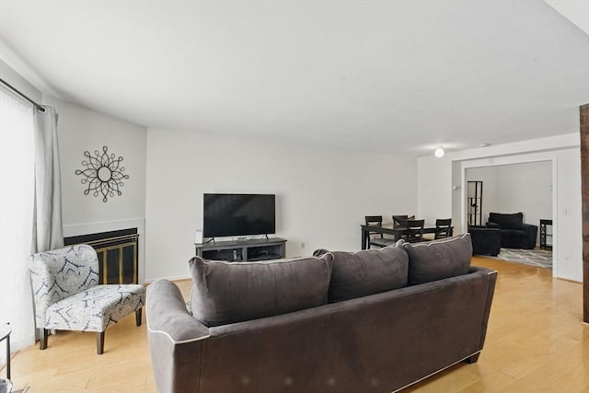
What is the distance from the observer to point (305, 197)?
17.8 feet

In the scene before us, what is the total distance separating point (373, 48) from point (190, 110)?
2252 mm

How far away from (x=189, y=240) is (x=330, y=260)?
3.41 meters

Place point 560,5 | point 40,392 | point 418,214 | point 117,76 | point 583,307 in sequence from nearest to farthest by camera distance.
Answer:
point 560,5 < point 40,392 < point 117,76 < point 583,307 < point 418,214

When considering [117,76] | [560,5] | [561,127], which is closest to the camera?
[560,5]

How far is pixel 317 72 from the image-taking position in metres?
2.25

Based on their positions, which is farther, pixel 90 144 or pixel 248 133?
pixel 248 133

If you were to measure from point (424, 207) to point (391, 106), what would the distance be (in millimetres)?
4419

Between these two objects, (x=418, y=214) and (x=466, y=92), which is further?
(x=418, y=214)

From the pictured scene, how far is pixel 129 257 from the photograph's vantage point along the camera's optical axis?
377cm

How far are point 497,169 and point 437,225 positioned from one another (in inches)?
207

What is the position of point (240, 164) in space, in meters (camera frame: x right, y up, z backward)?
(-0.91, 0.55, -4.80)

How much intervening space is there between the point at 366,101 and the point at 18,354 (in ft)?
12.5

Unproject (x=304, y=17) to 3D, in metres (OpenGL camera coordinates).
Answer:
(0.05, 0.98, -1.56)

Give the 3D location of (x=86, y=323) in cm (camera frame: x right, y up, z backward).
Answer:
(-168, -102, -228)

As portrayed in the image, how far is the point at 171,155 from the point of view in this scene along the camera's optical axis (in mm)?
4309

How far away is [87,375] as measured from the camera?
2061 mm

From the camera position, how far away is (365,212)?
6152 mm

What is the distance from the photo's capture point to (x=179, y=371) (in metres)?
1.12

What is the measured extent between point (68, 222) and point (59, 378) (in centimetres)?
164

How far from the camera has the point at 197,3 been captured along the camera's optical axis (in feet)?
4.77

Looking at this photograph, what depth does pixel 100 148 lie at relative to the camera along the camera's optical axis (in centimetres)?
347

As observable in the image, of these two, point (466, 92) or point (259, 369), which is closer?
point (259, 369)
